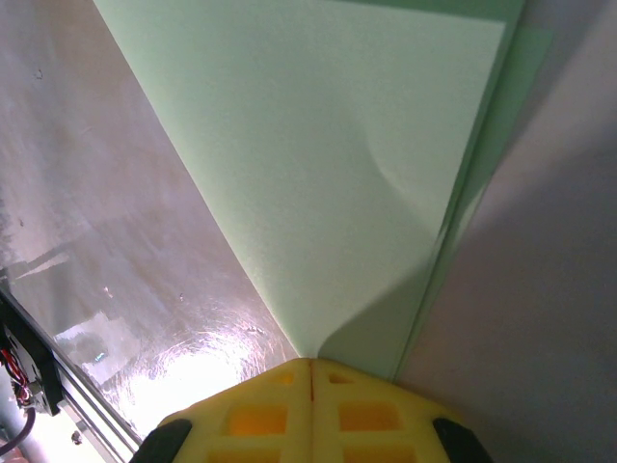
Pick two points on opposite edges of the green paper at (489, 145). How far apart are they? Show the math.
Physical span ~ 5.6 cm
Edges: (407, 353), (536, 30)
Apparent span = sqrt((536 - 407)**2 + (353 - 30)**2) = 348 px
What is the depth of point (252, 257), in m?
0.093
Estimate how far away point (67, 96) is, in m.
0.124
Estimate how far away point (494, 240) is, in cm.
5.7
